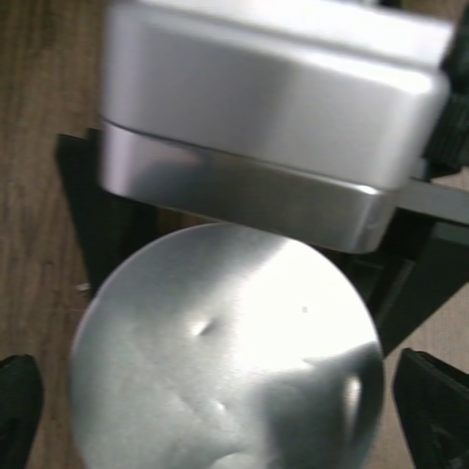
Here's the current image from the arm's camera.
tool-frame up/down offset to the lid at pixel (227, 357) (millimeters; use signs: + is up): 4
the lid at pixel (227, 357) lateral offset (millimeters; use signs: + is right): 2
